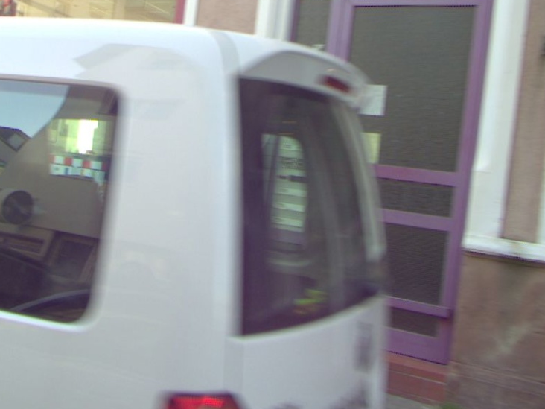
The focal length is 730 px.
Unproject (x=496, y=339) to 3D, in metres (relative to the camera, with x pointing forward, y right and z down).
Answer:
(5.10, 1.37, 0.81)

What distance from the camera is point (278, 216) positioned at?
161 centimetres

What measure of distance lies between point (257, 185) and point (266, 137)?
0.12 meters

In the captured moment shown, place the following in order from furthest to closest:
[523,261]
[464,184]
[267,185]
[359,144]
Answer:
1. [464,184]
2. [523,261]
3. [359,144]
4. [267,185]

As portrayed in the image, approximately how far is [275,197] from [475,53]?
4.04 m

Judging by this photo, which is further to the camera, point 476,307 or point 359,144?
point 476,307

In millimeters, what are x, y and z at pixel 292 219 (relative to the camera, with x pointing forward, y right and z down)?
(1763, 38, 31)

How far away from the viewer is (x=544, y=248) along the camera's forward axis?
503cm

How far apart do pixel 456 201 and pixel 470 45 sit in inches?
40.7

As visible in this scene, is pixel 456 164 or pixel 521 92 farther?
pixel 456 164

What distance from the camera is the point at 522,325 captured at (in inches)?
199

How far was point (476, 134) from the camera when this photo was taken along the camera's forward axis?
531 cm

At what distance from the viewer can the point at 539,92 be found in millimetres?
5035

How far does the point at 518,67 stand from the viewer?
5095 millimetres

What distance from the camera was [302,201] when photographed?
1.82 metres

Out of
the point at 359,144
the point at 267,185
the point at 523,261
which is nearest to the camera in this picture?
the point at 267,185

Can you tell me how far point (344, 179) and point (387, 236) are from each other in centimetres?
42

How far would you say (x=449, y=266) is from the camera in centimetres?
535

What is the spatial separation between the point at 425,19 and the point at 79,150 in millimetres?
4225

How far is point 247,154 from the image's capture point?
1.62 m

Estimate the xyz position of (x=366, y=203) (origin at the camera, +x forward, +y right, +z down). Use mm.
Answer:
(2191, 254, -8)

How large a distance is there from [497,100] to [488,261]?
100cm
